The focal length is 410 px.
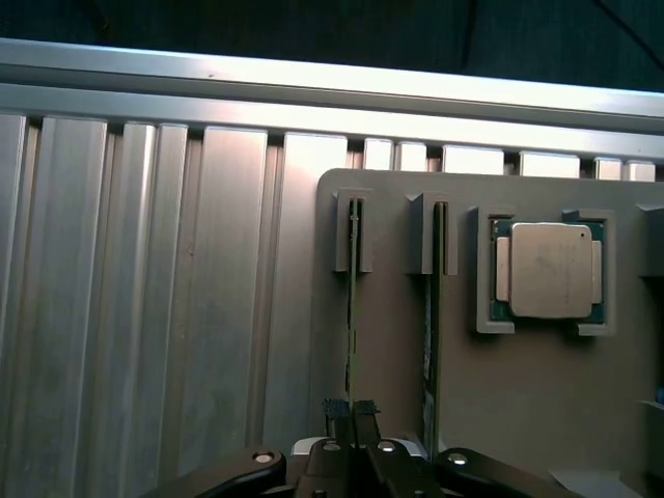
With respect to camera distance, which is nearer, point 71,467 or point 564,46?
point 71,467

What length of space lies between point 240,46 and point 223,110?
3.276ft

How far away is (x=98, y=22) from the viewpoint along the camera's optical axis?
1.031 meters

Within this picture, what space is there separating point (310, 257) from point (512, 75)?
1147 millimetres

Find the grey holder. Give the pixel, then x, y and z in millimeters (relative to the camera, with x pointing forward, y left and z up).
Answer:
(541, 416), at (193, -100, -78)

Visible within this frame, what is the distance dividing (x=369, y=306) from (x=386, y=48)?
1.069 m

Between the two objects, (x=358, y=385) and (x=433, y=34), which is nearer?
(x=358, y=385)

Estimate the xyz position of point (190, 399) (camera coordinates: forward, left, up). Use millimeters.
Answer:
(195, 68, -70)

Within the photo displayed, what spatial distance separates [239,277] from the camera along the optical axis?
199 mm

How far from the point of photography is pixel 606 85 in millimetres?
1123

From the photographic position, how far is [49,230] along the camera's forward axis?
19.7 centimetres

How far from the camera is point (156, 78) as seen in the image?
0.665 ft

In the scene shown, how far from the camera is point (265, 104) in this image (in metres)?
0.205

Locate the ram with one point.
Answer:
(353, 311)

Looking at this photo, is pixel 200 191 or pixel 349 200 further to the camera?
pixel 200 191

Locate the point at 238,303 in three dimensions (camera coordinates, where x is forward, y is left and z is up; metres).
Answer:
(0.198, 0.045, -0.024)

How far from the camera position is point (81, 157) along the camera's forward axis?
0.200 metres

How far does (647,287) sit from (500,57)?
1.106 m

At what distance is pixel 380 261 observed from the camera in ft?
0.641
